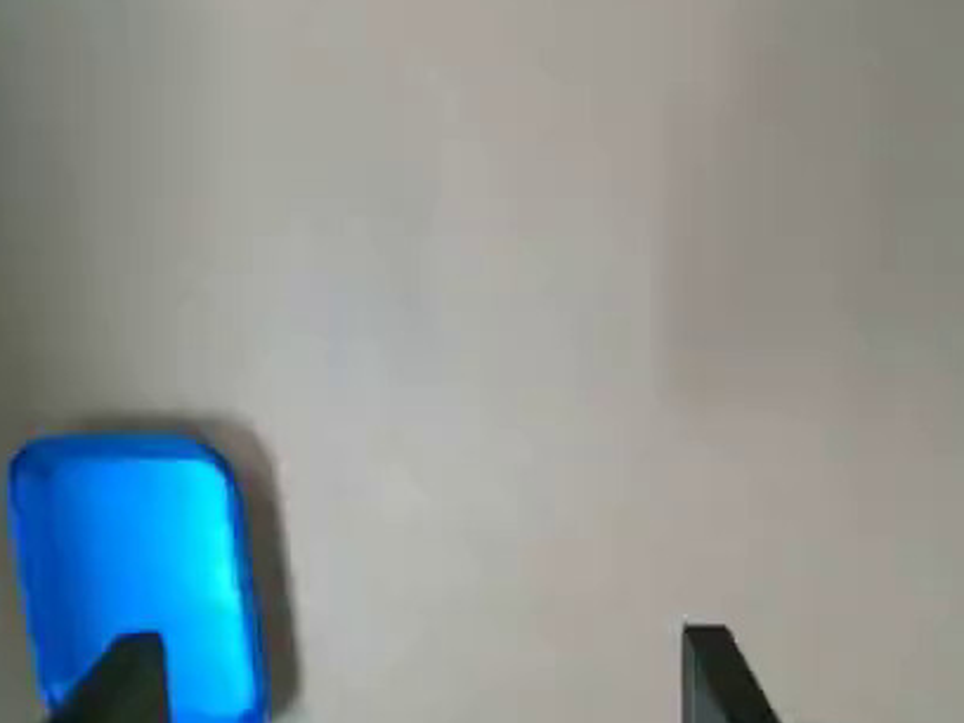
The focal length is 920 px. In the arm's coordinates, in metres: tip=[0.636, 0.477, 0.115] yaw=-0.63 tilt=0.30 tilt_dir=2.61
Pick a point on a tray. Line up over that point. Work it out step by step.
Tray: at (140, 584)
Where the gripper would land: (569, 454)
Offset right in the image ≈ -0.143 m
Offset up in the image ≈ -0.056 m
Image right, in the arm's axes = (cos(yaw), sin(yaw)) = (cos(-0.63), sin(-0.63)) = (0.808, -0.589)
Image up, in the arm's axes = (-sin(yaw), cos(yaw)) = (0.589, 0.808)
Move = offset right × image right + offset up × image up = -0.143 × (0.808, -0.589) + (-0.056) × (0.589, 0.808) = (-0.149, 0.039) m
Goal = tip + move = (0.636, 0.477) + (-0.149, 0.039) = (0.487, 0.516) m
Distance to move = √((-0.149)² + 0.039²) = 0.154 m
Lined up already (within 0.02 m)? 0.154 ≥ 0.02, so no
